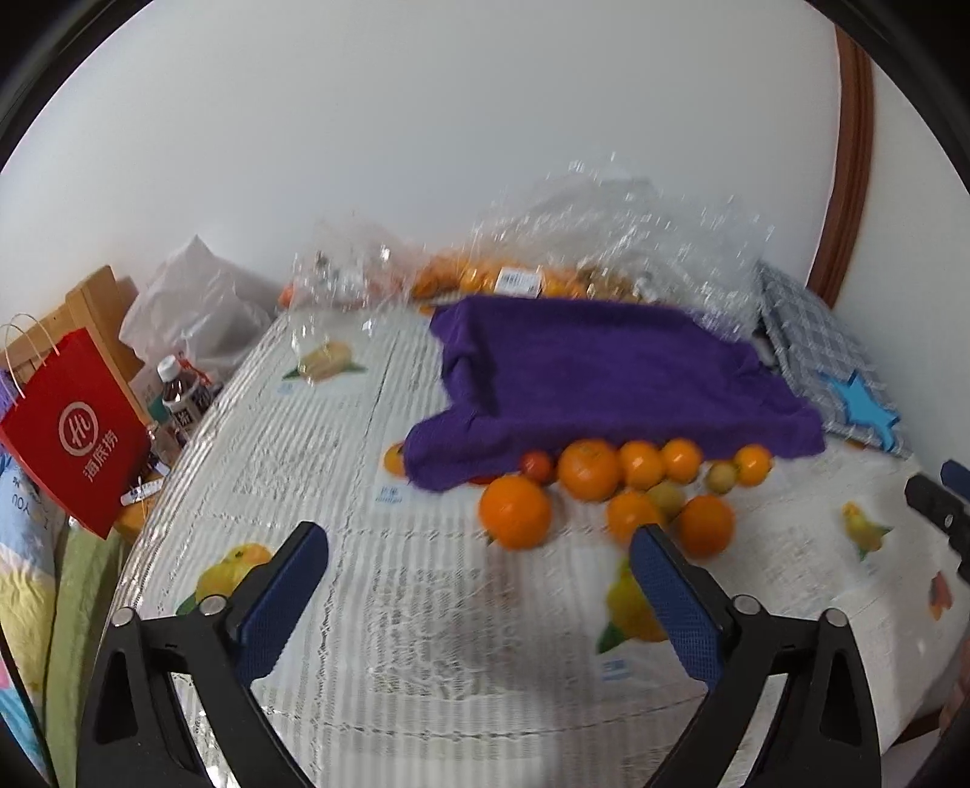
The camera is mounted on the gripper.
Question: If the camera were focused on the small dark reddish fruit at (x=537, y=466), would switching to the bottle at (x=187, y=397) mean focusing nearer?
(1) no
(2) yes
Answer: 1

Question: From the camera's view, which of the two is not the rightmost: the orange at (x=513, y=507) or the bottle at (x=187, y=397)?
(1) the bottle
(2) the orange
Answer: 1

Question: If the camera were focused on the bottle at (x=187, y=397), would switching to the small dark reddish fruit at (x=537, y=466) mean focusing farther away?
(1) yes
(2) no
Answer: 2

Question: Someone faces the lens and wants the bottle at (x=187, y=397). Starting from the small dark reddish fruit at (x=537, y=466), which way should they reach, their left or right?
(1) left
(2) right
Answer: 2

